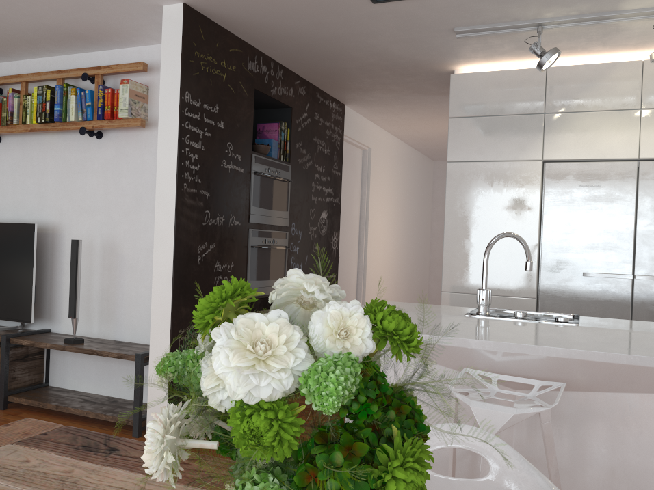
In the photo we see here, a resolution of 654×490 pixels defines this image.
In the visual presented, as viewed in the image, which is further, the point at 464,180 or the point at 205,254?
the point at 464,180

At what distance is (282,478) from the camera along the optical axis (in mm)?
635

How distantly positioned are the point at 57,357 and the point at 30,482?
139 inches

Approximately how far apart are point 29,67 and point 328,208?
2.58 metres

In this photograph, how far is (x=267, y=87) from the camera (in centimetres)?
423

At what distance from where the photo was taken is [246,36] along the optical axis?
3845mm

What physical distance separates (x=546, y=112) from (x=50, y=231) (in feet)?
11.7

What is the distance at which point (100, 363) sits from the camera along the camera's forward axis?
4.22 m

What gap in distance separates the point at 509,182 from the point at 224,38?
2079mm

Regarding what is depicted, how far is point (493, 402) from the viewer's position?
7.76 ft

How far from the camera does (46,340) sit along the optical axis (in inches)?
159

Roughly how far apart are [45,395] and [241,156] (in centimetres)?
213

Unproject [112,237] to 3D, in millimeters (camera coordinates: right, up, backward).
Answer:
(-1489, 52, -4192)

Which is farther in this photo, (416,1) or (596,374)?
(416,1)

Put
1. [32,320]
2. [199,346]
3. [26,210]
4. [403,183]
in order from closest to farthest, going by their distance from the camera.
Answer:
[199,346], [32,320], [26,210], [403,183]

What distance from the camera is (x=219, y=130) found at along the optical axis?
3.70 m

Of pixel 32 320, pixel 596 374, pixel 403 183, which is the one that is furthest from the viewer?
pixel 403 183

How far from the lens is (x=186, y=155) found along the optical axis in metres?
3.40

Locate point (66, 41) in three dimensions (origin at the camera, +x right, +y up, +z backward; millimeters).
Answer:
(-1755, 1374, -4075)

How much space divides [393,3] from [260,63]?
1.20 metres

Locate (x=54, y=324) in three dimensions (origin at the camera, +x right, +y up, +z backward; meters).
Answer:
(-1.99, -0.58, -4.39)

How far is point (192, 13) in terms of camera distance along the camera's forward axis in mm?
3405

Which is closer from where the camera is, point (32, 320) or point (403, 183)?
point (32, 320)
